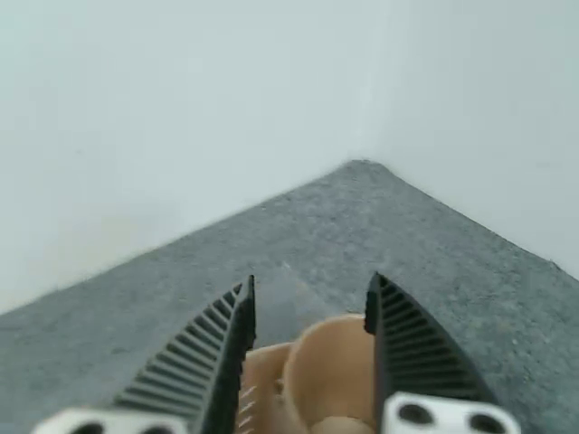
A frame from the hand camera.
distance from camera to pixel <483, 128> = 52.5 cm.
pixel <145, 222> depth (from camera) = 43.7 cm.
depth reading for pixel <61, 129> = 33.3 cm.
Euclidean distance pixel <308, 139> to pixel <70, 225> = 31.5 cm.
